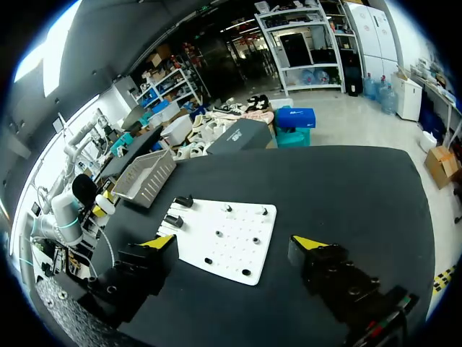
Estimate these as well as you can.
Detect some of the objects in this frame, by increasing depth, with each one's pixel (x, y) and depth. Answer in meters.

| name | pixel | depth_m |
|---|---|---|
| white pegboard | [229, 240] | 0.280 |
| black plastic peg | [177, 222] | 0.328 |
| black plastic peg | [188, 202] | 0.365 |
| gray plastic basket | [141, 182] | 0.659 |
| dark gray shoebox | [246, 134] | 0.785 |
| white shoe | [198, 148] | 0.978 |
| blue shoebox | [286, 117] | 1.133 |

